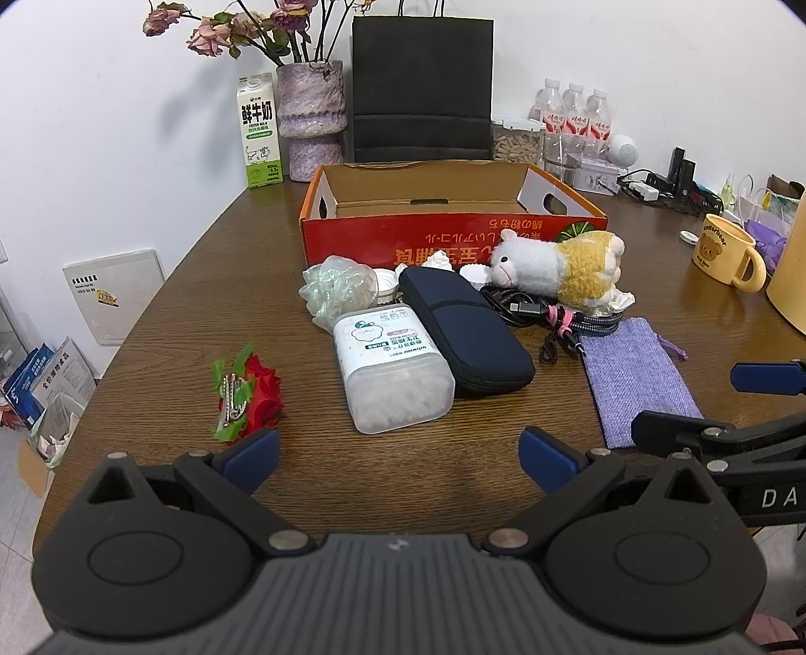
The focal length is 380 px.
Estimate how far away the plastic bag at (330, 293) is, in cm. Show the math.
Actual span ~ 6.3 cm
Edges: (307, 309), (370, 268)
Span in the image = sqrt((370 - 307)**2 + (309 - 268)**2) = 75 px
Distance = focal length * actual span / span in the image = 380 * 6.3 / 75 = 31.9 cm
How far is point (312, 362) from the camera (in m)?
0.29
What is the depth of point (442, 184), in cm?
54.7
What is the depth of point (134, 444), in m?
0.22
